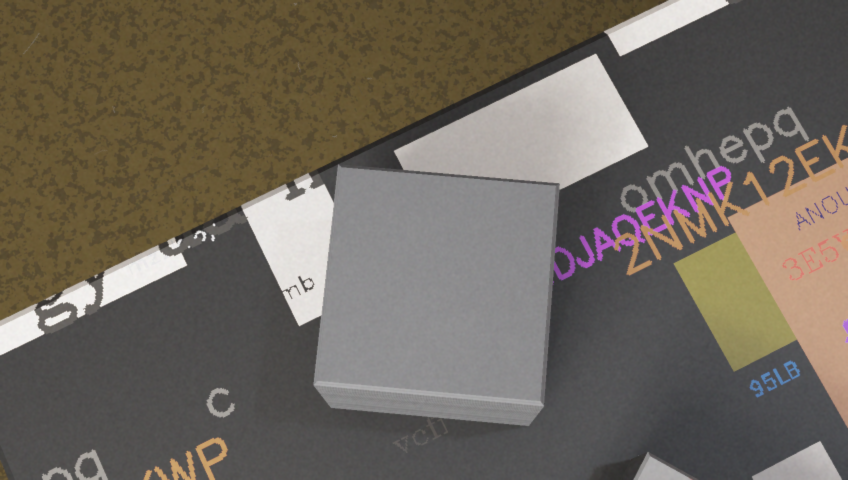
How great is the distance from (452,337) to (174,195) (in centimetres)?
82.7

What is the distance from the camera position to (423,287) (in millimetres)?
283

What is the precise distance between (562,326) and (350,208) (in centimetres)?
7.4

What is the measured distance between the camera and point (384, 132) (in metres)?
1.088

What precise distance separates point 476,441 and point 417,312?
2.24 inches

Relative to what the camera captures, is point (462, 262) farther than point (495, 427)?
No

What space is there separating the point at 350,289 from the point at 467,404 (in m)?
0.037

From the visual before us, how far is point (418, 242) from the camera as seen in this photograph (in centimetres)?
28.6

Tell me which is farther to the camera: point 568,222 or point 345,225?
point 568,222

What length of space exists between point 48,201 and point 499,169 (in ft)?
2.651

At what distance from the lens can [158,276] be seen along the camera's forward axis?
0.335 metres

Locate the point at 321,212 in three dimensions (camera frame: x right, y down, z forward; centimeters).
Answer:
(-2.7, -0.7, 33.9)

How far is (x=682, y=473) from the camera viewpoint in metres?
0.295

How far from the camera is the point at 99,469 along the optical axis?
32.4 cm

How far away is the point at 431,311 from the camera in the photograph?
0.925 feet

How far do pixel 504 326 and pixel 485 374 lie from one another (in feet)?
0.037

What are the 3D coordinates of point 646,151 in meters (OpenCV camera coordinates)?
(0.059, -0.023, 0.342)

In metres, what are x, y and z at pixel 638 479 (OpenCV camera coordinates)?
(0.049, 0.054, 0.295)

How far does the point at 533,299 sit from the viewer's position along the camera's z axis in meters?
0.282

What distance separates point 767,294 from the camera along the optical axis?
0.333 m

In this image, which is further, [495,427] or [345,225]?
[495,427]
